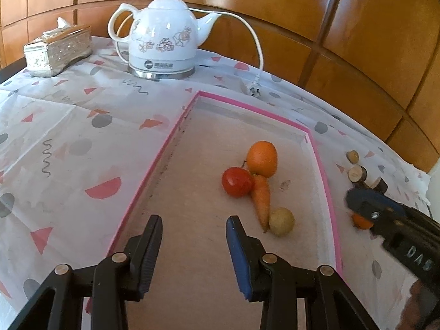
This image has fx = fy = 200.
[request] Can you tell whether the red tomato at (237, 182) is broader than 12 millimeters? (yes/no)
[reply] Yes
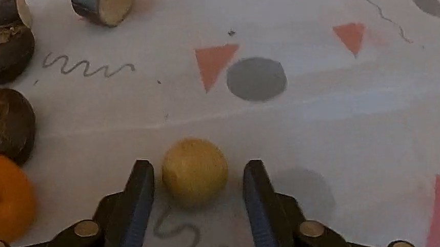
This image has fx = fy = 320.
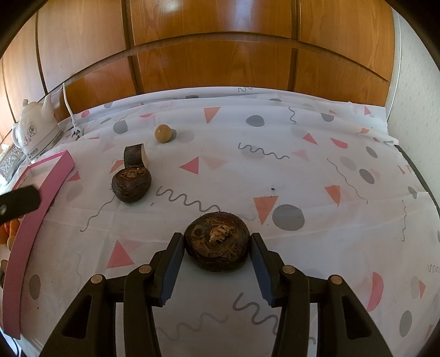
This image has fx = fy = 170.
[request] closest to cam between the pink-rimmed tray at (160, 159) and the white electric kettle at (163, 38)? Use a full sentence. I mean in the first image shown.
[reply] Of the pink-rimmed tray at (160, 159) and the white electric kettle at (163, 38), the lower depth value goes to the pink-rimmed tray.
